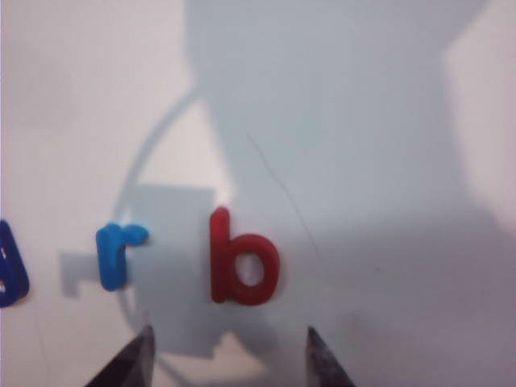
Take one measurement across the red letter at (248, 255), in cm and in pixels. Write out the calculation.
Physical size ≈ 2.3 cm
Opposite edges: (210, 256), (277, 255)
Size in pixels = √((277 − 210)² + (256 − 255)²) = 67 px
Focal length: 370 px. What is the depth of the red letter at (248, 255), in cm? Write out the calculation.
Depth = focal length × physical size ÷ size in pixels = 370 × 2.3 ÷ 67 = 12.7 cm
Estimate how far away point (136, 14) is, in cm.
11.4
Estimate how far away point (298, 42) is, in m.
0.109
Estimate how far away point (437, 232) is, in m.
0.115
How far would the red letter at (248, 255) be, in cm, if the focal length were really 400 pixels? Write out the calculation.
Depth = focal length × physical size ÷ size in pixels = 400 × 2.3 ÷ 67 = 13.7 cm
